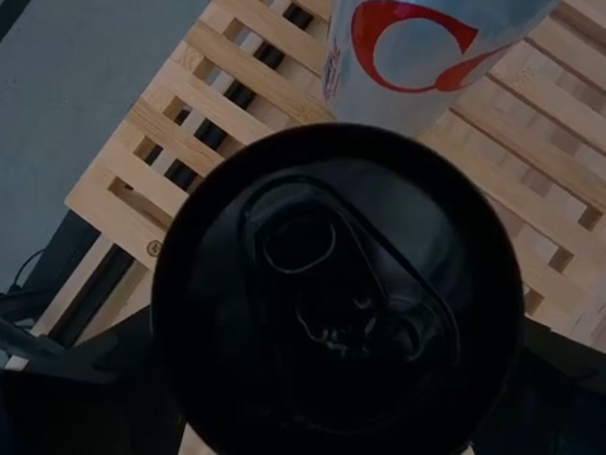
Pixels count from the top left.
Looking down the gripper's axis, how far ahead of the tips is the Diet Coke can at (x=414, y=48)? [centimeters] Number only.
3.2

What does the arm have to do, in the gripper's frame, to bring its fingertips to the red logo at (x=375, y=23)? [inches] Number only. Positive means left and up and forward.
-0.6, 2.8, 1.3

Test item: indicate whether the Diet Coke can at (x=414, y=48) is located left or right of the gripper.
right

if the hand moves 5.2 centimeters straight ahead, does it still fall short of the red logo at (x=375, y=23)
No

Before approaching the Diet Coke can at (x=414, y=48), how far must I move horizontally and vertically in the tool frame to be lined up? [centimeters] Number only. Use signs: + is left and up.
-2.6, 6.5

